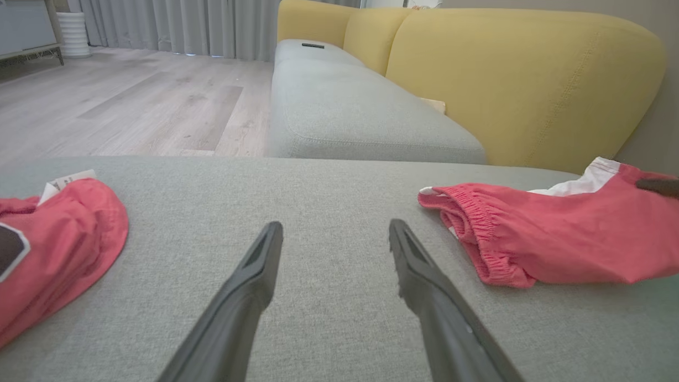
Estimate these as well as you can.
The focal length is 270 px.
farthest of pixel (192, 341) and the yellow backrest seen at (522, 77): yellow backrest seen at (522, 77)
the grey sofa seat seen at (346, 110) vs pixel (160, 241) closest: pixel (160, 241)
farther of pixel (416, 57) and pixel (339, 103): pixel (416, 57)
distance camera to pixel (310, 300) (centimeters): 20.1
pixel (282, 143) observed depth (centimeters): 64.6
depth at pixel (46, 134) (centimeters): 112.3
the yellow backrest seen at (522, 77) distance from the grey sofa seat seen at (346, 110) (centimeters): 46.1
